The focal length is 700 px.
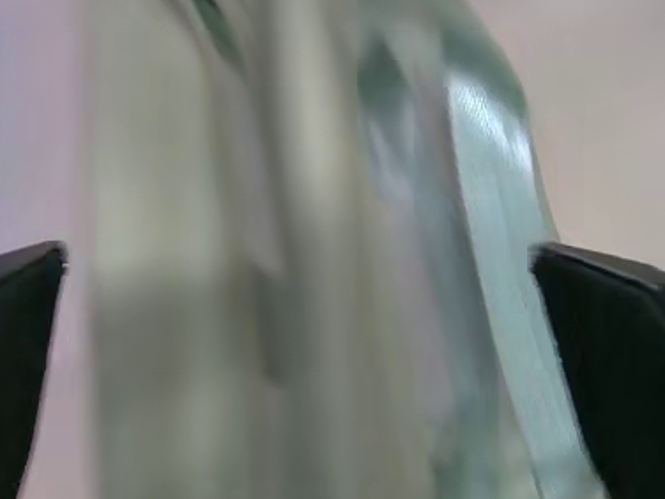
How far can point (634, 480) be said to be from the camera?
8.5cm

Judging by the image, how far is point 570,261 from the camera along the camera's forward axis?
9.8cm

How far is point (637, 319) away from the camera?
83 mm

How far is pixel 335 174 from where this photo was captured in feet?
0.38

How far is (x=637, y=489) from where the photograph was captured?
84 mm

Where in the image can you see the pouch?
[333,248]

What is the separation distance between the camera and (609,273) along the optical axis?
8.9 centimetres

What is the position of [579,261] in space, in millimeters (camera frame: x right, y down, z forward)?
(32, 1, 96)

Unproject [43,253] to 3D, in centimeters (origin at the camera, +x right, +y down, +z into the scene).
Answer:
(-4.1, 0.1, 9.6)

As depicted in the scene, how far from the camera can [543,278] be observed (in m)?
0.11

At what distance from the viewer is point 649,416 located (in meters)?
0.08
